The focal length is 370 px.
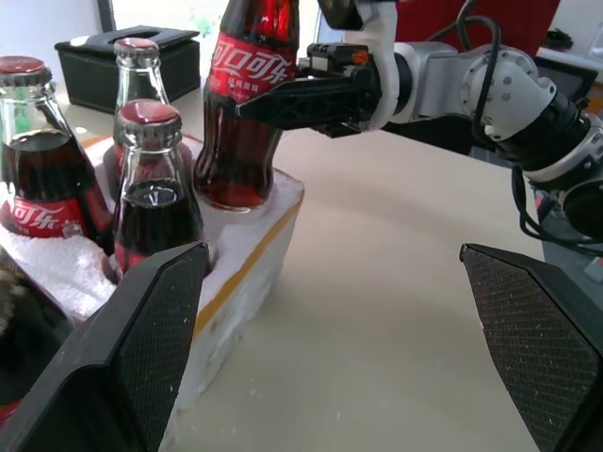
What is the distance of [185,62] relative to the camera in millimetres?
676

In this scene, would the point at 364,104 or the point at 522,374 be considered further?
the point at 364,104

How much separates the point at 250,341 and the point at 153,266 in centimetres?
23.5

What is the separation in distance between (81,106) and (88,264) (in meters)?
0.504

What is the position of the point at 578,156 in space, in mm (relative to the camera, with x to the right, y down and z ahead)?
(216, -54, 287)

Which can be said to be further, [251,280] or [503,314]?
[251,280]

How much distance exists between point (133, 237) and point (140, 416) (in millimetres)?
146

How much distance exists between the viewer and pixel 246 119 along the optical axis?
0.224m

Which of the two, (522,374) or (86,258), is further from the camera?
(86,258)

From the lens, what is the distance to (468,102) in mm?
291

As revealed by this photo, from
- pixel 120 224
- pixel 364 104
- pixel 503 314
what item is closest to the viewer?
pixel 503 314

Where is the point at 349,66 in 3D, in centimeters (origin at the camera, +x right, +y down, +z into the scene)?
(3.3, -11.1, 25.7)

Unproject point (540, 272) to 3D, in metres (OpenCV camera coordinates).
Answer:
(0.048, 0.009, 0.075)

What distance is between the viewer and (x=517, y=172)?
1.103ft

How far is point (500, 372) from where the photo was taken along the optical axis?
0.082 meters

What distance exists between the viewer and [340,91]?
237 millimetres

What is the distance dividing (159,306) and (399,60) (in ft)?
0.884

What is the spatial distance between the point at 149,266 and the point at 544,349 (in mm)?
78

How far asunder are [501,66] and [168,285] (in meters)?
0.296

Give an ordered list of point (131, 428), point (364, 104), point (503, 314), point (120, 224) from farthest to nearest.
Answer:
point (364, 104) → point (120, 224) → point (503, 314) → point (131, 428)

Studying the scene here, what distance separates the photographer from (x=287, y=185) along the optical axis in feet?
0.957

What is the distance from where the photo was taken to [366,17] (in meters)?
0.251

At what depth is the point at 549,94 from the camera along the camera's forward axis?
282 millimetres
